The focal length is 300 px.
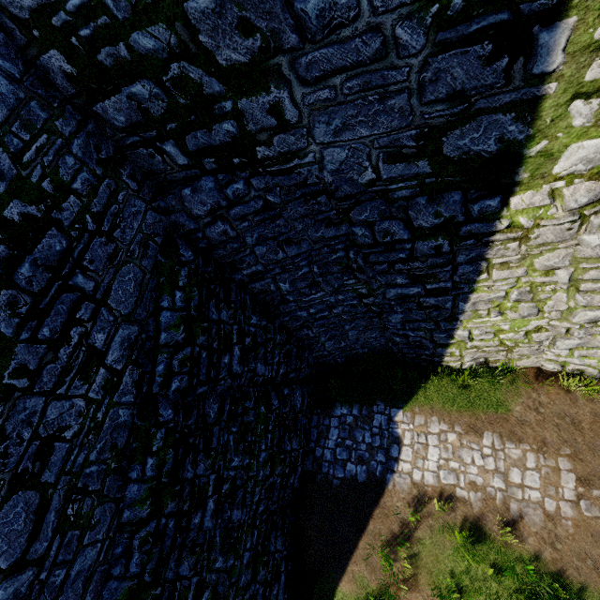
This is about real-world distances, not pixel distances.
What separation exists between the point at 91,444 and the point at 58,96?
17.2 feet

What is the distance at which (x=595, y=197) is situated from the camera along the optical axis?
420cm

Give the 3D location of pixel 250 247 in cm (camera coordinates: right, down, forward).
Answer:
(-104, -110, 636)

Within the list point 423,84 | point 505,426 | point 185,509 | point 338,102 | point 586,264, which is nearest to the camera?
point 423,84

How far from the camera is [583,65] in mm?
3004

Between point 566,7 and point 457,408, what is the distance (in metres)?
8.06

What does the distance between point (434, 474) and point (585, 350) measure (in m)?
4.61

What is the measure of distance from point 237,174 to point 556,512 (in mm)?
9736

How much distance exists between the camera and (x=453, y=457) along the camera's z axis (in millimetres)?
7738

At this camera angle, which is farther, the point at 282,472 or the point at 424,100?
the point at 282,472

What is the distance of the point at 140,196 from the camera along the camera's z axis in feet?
18.1

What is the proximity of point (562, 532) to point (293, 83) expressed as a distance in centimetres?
999

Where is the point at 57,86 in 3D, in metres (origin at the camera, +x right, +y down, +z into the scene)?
(-3.48, -3.07, 4.31)

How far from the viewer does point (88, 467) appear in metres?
4.69

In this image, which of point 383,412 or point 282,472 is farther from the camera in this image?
point 383,412

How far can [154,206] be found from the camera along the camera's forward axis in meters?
5.78

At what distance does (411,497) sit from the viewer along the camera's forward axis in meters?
7.71

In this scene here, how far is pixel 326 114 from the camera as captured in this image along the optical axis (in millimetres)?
3951

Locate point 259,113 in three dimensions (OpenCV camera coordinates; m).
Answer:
(-0.56, -2.55, 4.11)

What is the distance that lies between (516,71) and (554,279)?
12.9ft

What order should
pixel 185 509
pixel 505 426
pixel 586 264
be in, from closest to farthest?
pixel 586 264 → pixel 185 509 → pixel 505 426

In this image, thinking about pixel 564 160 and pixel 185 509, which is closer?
pixel 564 160

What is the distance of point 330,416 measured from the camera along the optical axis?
9.36 m
